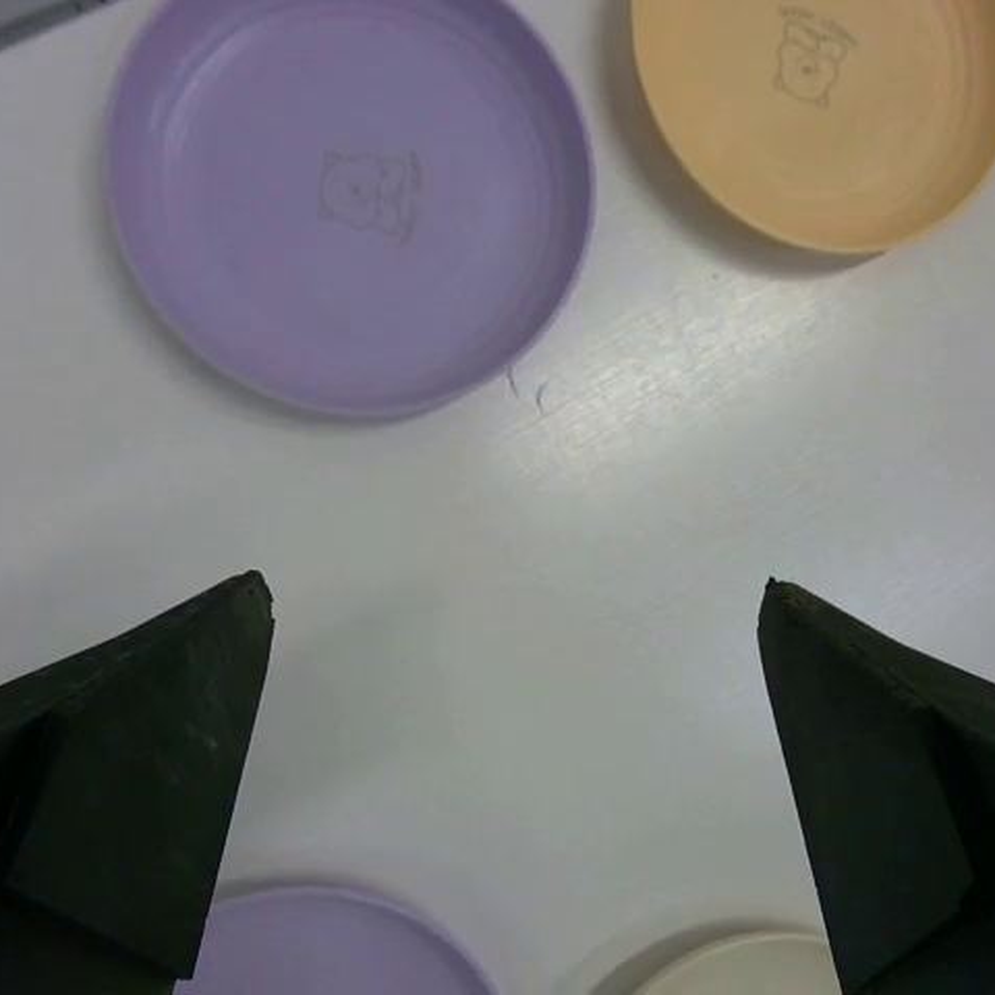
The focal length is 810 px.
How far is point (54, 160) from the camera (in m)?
0.334
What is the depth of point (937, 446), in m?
0.413
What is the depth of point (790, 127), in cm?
39.0
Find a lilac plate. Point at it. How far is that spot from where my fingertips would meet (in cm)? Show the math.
Where the fingertips would meet: pixel (520, 599), depth ~ 14.9 cm
Lilac plate: pixel (353, 187), depth ~ 35.3 cm
Ahead = object depth - fingertip depth = 35.3 - 14.9 = 20.4 cm
Right of the fingertips ~ -8.2 cm
Down from the fingertips ~ -15.4 cm
Total distance = sqrt(ahead**2 + right**2 + down**2) = sqrt(20.4**2 + (-8.2)**2 + (-15.4)**2) = 26.8 cm
